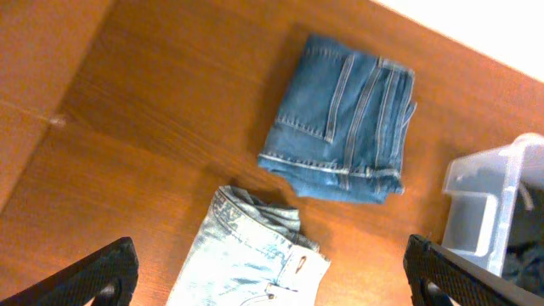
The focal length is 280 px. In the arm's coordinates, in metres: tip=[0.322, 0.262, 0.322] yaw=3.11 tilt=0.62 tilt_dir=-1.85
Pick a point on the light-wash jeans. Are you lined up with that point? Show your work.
Light-wash jeans: pixel (254, 263)
Spot straight below the gripper: (235, 207)
Error right in the picture ~ 0.029 m
Error up in the picture ~ -0.080 m
Picture right, in the arm's axes = (cos(yaw), sin(yaw)) = (cos(3.11), sin(3.11)) = (-1.000, 0.032)
Picture up, in the arm's axes = (-sin(yaw), cos(yaw)) = (-0.032, -1.000)
Move = error right * picture right + error up * picture up = 0.029 * (-1.000, 0.032) + (-0.080) * (-0.032, -1.000) = (-0.026, 0.081) m
Goal = tip + move = (0.322, 0.262) + (-0.026, 0.081) = (0.296, 0.343) m
Distance to move = sqrt((-0.026)**2 + 0.081**2) = 0.085 m
Lined up (within 0.02 m)? 0.085 >= 0.02, so no
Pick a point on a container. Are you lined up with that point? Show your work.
Container: pixel (492, 195)
Spot straight below the gripper: (235, 207)
Error right in the picture ~ 0.360 m
Error up in the picture ~ 0.017 m
Picture right, in the arm's axes = (cos(yaw), sin(yaw)) = (cos(3.11), sin(3.11)) = (-1.000, 0.032)
Picture up, in the arm's axes = (-sin(yaw), cos(yaw)) = (-0.032, -1.000)
Move = error right * picture right + error up * picture up = 0.360 * (-1.000, 0.032) + 0.017 * (-0.032, -1.000) = (-0.361, -0.005) m
Goal = tip + move = (0.322, 0.262) + (-0.361, -0.005) = (-0.039, 0.257) m
Distance to move = sqrt((-0.361)**2 + (-0.005)**2) = 0.361 m
Lined up (within 0.02 m)? 0.361 >= 0.02, so no
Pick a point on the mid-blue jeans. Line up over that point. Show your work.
Mid-blue jeans: pixel (345, 119)
Spot straight below the gripper: (235, 207)
Error right in the picture ~ 0.165 m
Error up in the picture ~ 0.134 m
Picture right, in the arm's axes = (cos(yaw), sin(yaw)) = (cos(3.11), sin(3.11)) = (-1.000, 0.032)
Picture up, in the arm's axes = (-sin(yaw), cos(yaw)) = (-0.032, -1.000)
Move = error right * picture right + error up * picture up = 0.165 * (-1.000, 0.032) + 0.134 * (-0.032, -1.000) = (-0.169, -0.129) m
Goal = tip + move = (0.322, 0.262) + (-0.169, -0.129) = (0.153, 0.133) m
Distance to move = sqrt((-0.169)**2 + (-0.129)**2) = 0.213 m
Lined up already (within 0.02 m)? 0.213 >= 0.02, so no
